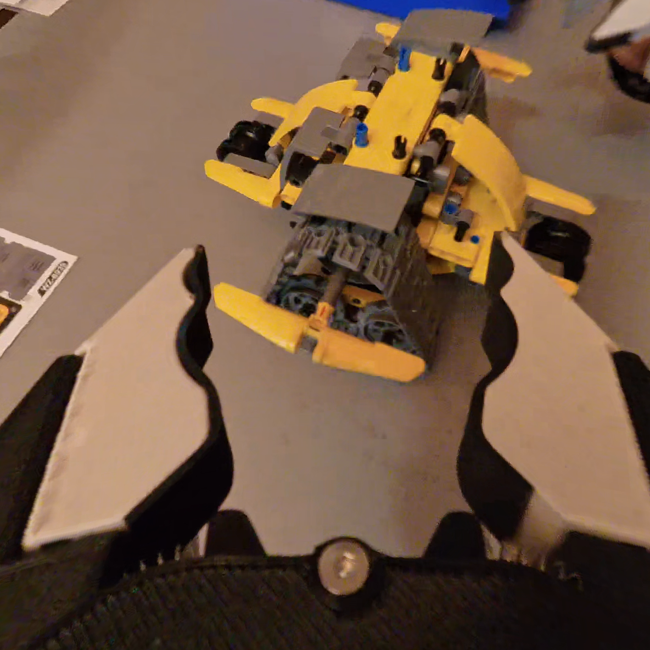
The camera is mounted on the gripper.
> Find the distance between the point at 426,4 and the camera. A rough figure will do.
Approximately 36 centimetres.
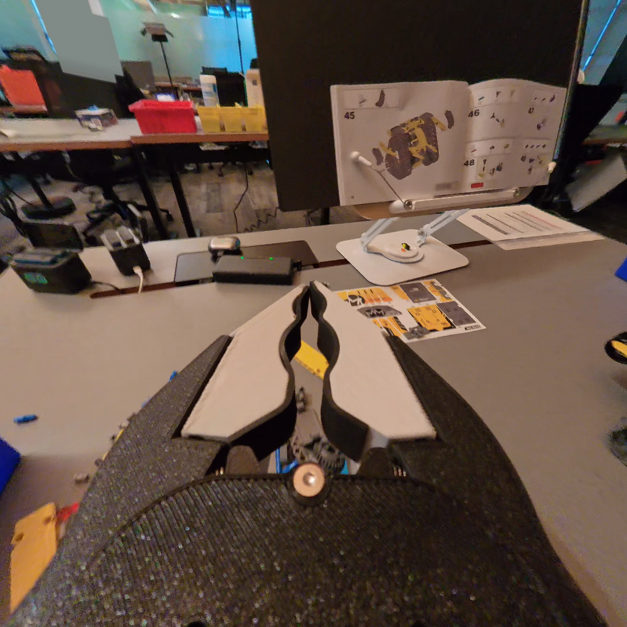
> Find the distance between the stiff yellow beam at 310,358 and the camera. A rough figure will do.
Approximately 32 centimetres.
